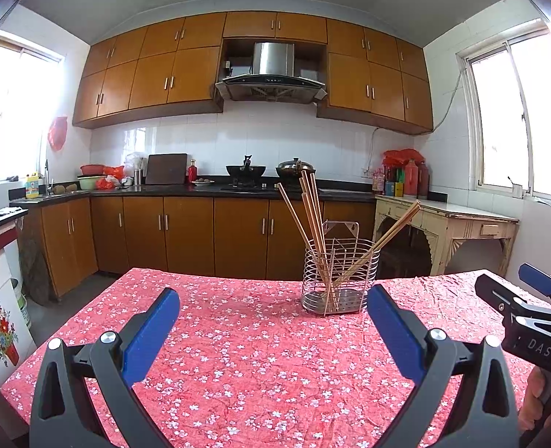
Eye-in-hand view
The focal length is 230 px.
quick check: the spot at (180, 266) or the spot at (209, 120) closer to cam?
The spot at (180, 266)
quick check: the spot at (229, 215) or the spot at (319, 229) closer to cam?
The spot at (319, 229)
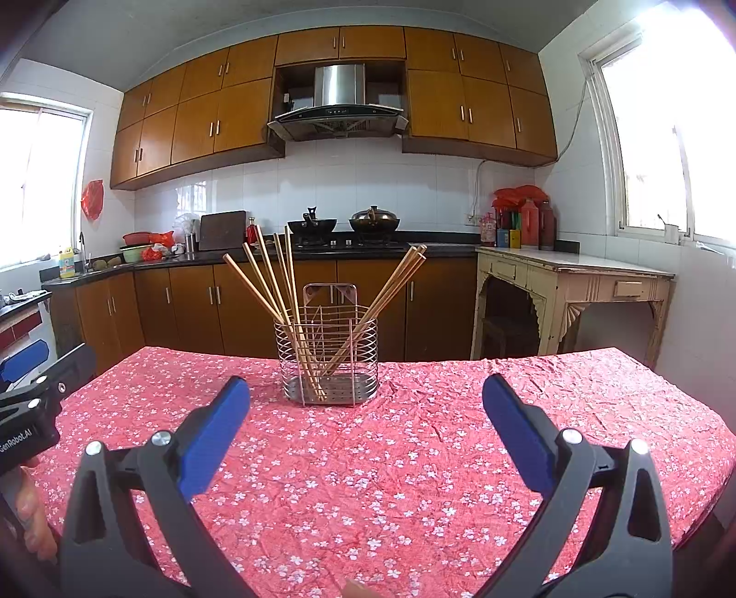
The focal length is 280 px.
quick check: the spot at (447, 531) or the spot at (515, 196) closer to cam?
The spot at (447, 531)
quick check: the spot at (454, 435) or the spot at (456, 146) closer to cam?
The spot at (454, 435)
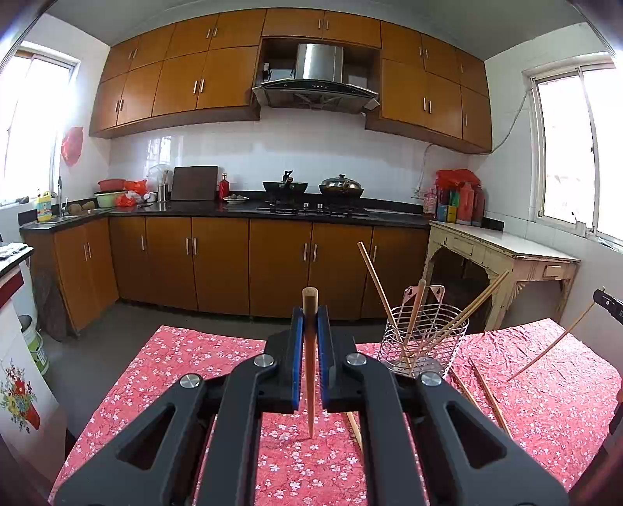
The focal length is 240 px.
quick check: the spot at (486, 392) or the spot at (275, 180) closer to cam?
The spot at (486, 392)
